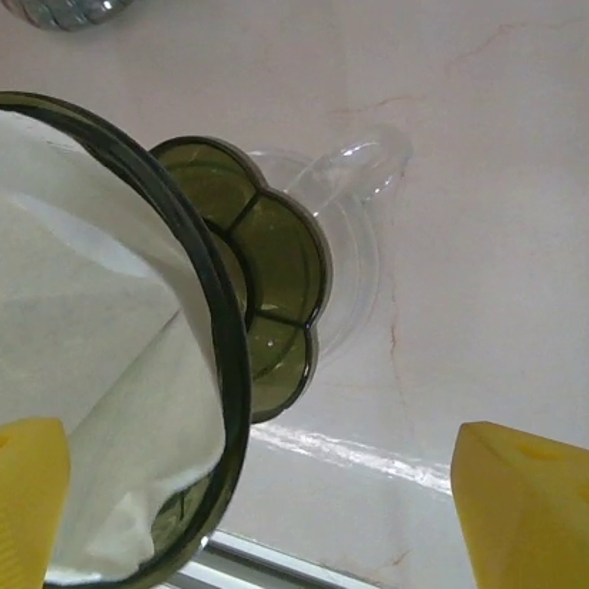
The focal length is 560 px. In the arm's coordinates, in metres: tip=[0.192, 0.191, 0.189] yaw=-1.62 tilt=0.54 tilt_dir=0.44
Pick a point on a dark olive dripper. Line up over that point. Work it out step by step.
Dark olive dripper: pixel (277, 275)
Where the gripper would land: (360, 318)
Gap right in the picture ≈ -0.016 m
Gap up in the picture ≈ 0.024 m
Picture right, in the arm's axes = (cos(yaw), sin(yaw)) = (cos(-1.62), sin(-1.62)) = (-0.049, -0.999)
Picture up, in the arm's axes = (-sin(yaw), cos(yaw)) = (0.999, -0.049)
Move = gap right × picture right + gap up × picture up = -0.016 × (-0.049, -0.999) + 0.024 × (0.999, -0.049) = (0.025, 0.015) m
New position = tip + move = (0.192, 0.191) + (0.025, 0.015) = (0.217, 0.206) m
Distance to move = √(0.025² + 0.015²) = 0.029 m
Already lined up (within 0.02 m)? 0.029 ≥ 0.02, so no
